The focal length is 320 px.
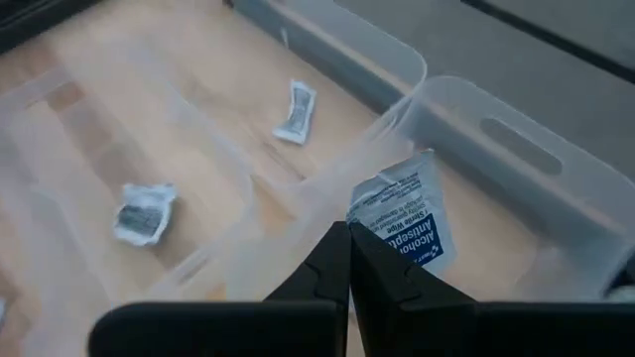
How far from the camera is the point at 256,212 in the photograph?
26.2cm

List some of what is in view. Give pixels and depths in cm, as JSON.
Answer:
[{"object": "white antiseptic wipe packet", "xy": [405, 220], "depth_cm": 10.8}]

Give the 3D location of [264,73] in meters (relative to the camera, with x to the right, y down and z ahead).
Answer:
(-0.054, -0.108, 0.329)

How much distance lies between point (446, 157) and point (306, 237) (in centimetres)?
13.2

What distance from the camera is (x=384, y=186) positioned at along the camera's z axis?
10.4 centimetres

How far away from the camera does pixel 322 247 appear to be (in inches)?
3.31

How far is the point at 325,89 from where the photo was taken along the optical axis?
0.31m

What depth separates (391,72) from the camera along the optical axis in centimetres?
25.2

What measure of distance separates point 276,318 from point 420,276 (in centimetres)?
4.3

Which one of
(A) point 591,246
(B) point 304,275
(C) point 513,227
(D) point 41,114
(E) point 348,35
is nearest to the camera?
(B) point 304,275

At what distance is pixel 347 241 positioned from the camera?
0.291ft

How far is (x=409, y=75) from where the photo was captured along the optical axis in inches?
9.32

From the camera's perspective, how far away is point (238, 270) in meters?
0.24

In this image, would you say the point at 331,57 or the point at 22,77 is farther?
the point at 22,77

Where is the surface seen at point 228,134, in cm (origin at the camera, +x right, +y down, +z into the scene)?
(-8.2, -4.2, 29.9)

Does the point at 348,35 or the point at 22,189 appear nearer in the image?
the point at 348,35

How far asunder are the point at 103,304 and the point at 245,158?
0.16 metres

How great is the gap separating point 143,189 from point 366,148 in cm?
19.3
